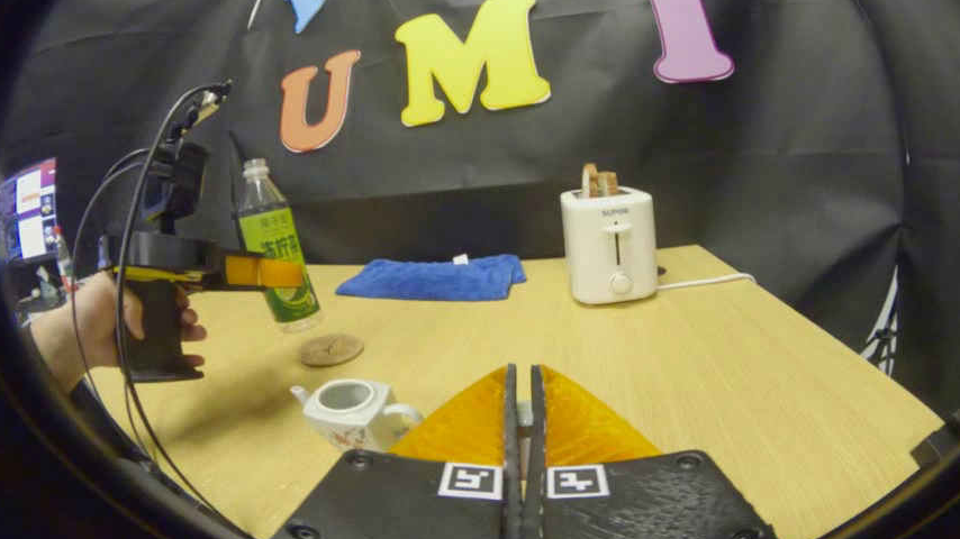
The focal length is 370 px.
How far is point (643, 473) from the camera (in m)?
0.066
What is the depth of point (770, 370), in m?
0.269
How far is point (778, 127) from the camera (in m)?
0.591
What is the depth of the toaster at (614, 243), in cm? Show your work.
True size ≈ 12.8 cm
Edge pixels: (564, 249), (654, 240)
Size in the image = √((654 - 564)² + (249 - 240)²) = 90 px
Distance from the camera = focal length × true size / size in the image = 370 × 12.8 / 90 = 52.6 cm
